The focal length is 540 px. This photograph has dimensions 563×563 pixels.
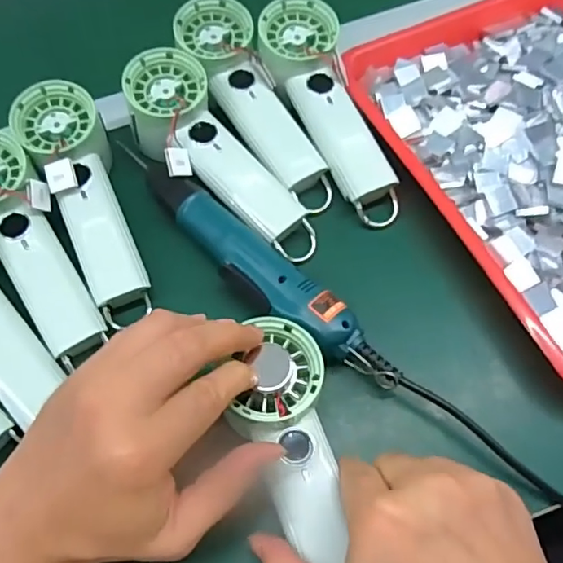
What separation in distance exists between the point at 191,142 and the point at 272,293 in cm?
14.1

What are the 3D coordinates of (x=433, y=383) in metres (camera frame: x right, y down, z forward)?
(0.098, 0.068, 0.368)

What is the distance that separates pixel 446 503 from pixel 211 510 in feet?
0.347

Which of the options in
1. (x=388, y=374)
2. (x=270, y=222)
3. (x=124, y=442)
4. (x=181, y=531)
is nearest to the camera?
(x=124, y=442)

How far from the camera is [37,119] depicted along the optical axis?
40.2cm

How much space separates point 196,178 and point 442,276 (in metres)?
0.195

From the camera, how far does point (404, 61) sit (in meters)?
0.491

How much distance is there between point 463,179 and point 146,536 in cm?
33.9

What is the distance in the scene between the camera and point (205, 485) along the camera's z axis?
0.830 feet

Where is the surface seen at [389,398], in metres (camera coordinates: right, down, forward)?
(0.069, 0.078, 0.360)

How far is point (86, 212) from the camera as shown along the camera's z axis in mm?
387

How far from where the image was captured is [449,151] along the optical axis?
0.436m

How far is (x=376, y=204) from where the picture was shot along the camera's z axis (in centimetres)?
42.7

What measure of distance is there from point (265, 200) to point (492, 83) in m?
0.220

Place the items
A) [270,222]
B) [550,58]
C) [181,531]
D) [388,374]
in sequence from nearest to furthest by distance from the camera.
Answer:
[181,531] → [388,374] → [270,222] → [550,58]

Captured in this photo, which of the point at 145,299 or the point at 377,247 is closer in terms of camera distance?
the point at 145,299

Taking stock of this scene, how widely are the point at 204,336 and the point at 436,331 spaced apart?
189 mm

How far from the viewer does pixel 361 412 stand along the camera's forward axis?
0.356m

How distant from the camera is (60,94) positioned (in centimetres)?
40.5

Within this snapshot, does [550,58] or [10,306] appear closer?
[10,306]

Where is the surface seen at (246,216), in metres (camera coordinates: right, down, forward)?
(-0.028, -0.047, 0.399)

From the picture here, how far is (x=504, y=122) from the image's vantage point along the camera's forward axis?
17.79 inches

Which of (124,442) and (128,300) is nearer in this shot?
(124,442)
